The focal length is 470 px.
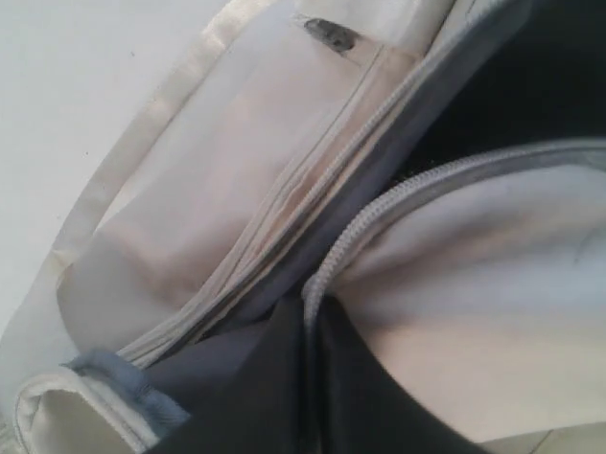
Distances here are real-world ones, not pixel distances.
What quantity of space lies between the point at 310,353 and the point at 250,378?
26mm

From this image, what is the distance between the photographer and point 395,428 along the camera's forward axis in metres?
0.067

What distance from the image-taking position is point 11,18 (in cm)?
30.2

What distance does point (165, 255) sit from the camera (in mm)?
268

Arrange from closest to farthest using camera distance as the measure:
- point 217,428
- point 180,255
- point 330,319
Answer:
point 217,428
point 330,319
point 180,255

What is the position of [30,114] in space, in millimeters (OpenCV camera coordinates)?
(-172, -71, 299)

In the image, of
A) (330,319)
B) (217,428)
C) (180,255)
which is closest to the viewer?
(217,428)

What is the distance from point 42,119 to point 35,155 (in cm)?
2.3

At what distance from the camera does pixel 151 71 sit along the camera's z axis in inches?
11.38

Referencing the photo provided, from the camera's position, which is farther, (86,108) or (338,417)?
(86,108)

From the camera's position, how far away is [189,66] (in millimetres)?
286

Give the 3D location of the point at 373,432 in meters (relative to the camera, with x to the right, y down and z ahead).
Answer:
(0.010, 0.028, 0.066)

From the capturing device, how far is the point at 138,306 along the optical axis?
26.4 centimetres

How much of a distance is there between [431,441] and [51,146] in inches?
11.87

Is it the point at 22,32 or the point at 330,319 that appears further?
the point at 22,32

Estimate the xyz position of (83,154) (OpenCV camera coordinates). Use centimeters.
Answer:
(-13.6, -4.5, 29.3)

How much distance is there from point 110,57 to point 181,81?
0.049m

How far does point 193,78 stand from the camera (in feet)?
0.938

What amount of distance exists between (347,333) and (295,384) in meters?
0.018

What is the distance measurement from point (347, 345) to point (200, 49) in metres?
0.244

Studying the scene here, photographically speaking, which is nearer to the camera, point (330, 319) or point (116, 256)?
point (330, 319)

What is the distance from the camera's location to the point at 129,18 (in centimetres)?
29.3

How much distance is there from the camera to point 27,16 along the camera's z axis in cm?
30.1
